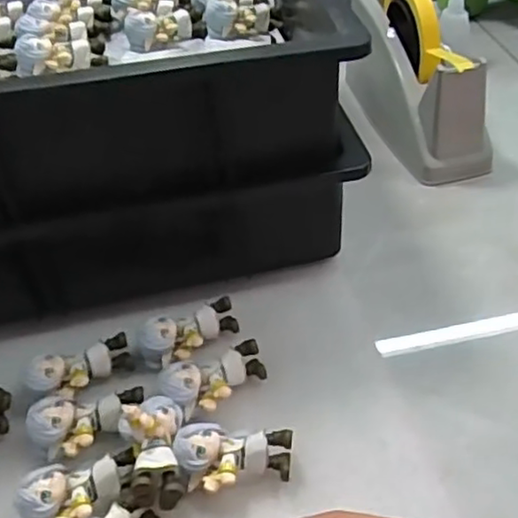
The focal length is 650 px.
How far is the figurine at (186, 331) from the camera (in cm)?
42.0
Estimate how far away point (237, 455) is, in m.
0.337
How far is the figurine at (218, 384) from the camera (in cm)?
39.2
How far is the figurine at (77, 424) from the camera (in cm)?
37.0
